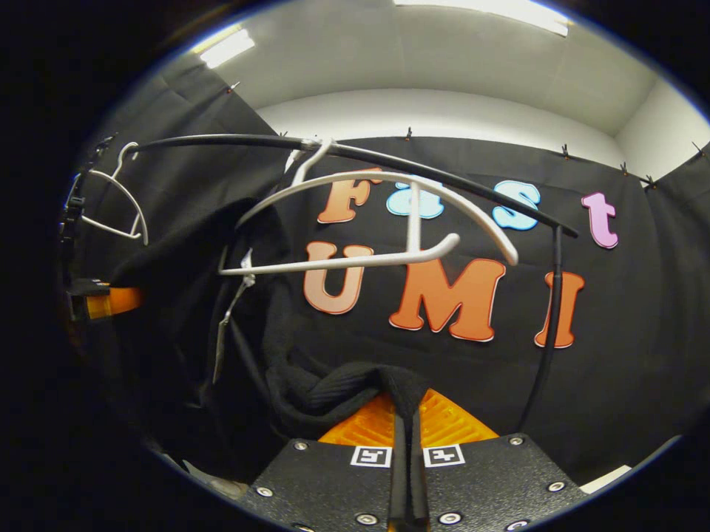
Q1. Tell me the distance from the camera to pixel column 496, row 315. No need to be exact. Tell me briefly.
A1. Close to 25 inches.

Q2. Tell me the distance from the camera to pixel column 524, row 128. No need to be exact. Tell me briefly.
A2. Close to 40 inches.

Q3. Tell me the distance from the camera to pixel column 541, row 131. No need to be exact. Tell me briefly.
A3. Close to 38 inches.

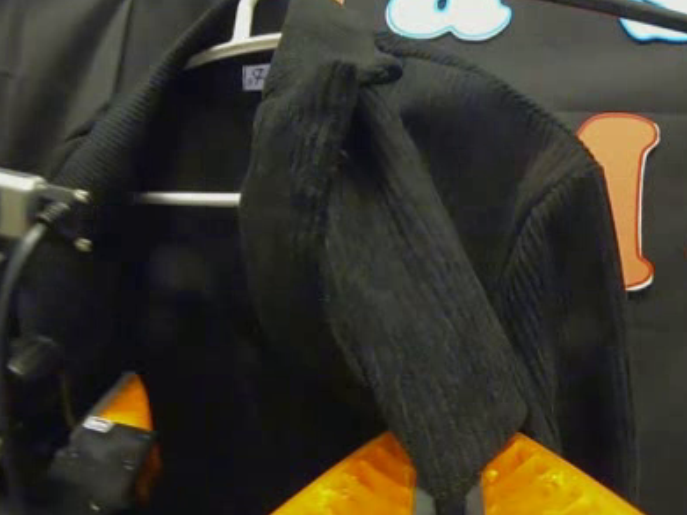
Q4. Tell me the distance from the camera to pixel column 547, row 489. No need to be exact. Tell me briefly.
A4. Close to 4 inches.

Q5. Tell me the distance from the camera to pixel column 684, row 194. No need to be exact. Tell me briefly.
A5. Close to 29 inches.

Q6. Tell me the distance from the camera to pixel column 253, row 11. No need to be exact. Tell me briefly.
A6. Close to 13 inches.

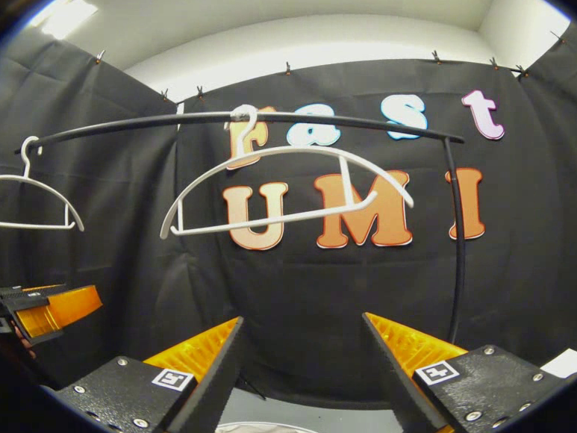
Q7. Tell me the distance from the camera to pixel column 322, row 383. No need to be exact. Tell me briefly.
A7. Close to 32 inches.

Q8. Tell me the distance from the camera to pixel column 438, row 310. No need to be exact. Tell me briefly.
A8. Close to 27 inches.

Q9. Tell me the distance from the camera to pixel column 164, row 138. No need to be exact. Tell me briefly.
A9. Close to 45 inches.

